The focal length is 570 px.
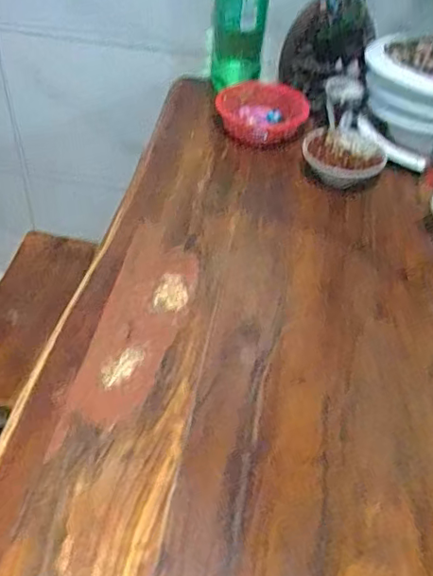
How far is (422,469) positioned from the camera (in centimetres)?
63.0

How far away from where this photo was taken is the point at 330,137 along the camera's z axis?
0.990 m

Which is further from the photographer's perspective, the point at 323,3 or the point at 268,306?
the point at 323,3

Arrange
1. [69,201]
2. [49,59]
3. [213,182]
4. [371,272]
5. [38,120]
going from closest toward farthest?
[371,272] < [213,182] < [49,59] < [38,120] < [69,201]

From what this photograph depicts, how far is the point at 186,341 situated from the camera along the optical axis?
72.8 cm

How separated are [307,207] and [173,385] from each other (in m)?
0.399

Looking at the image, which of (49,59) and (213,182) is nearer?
(213,182)

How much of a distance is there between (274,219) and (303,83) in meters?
0.346

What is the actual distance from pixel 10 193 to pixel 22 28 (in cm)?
53.6

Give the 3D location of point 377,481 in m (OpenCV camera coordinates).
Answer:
(0.169, 0.203, 0.616)

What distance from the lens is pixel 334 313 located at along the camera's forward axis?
0.772 m

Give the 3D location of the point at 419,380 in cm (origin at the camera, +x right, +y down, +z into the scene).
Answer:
(25.0, 11.3, 71.9)

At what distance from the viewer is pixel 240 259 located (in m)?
0.839

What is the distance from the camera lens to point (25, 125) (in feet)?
5.163

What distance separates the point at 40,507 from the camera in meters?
0.576

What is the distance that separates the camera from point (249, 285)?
80.2cm

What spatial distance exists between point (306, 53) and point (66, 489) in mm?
844

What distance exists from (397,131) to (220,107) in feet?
1.054

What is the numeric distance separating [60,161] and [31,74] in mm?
275

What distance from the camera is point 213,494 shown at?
59.4cm

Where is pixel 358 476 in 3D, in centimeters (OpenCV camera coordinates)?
(15.0, 19.9, 61.9)

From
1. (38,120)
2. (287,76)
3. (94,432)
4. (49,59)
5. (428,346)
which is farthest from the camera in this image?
(38,120)

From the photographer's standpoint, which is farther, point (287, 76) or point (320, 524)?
point (287, 76)
